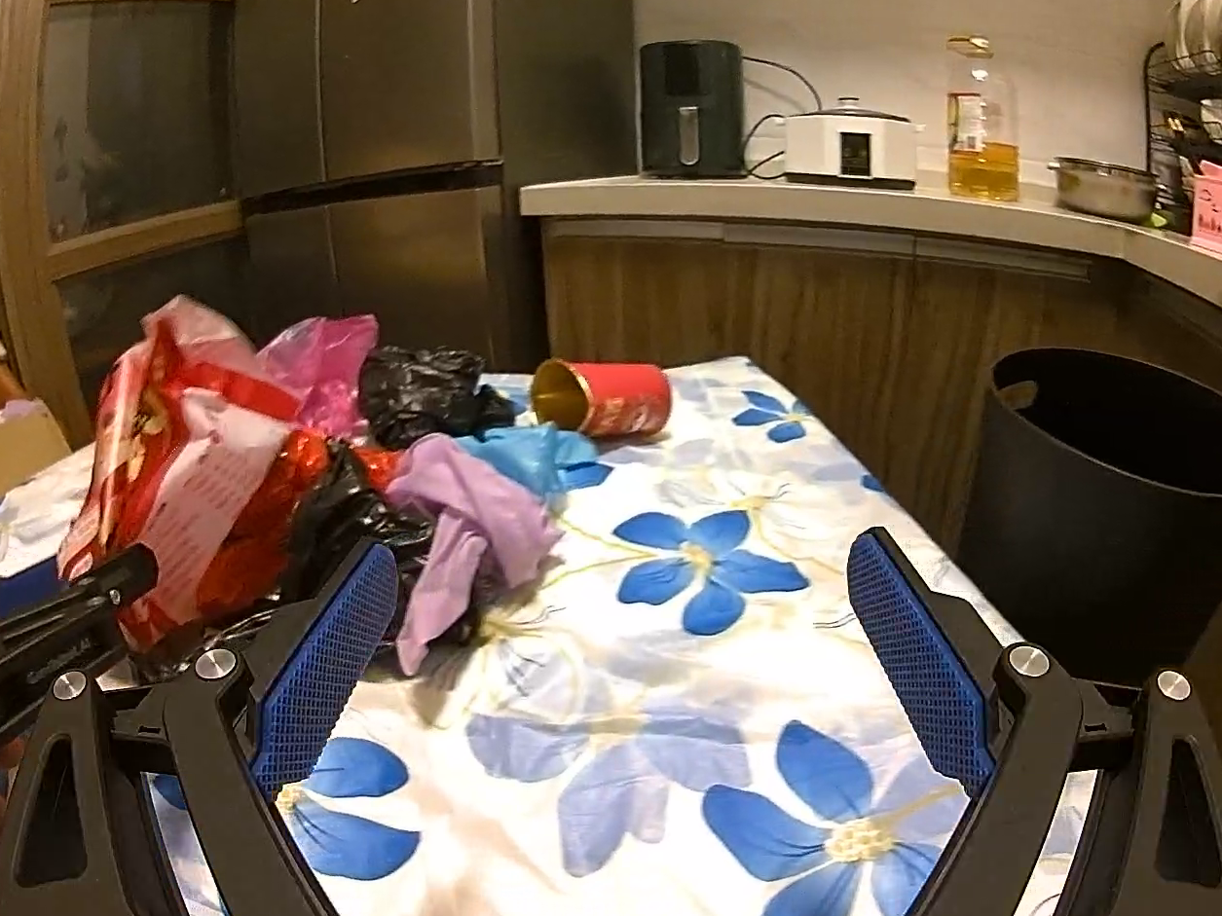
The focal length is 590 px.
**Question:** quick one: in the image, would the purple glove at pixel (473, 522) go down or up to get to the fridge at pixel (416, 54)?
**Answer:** Up

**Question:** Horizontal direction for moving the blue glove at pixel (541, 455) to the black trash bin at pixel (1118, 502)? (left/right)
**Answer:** Right

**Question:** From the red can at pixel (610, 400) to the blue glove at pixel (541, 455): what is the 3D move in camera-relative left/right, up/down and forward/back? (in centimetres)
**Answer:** Left by 3.0 centimetres, down by 2.3 centimetres, back by 10.5 centimetres

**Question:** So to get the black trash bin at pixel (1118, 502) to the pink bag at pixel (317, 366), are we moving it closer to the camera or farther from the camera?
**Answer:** Farther

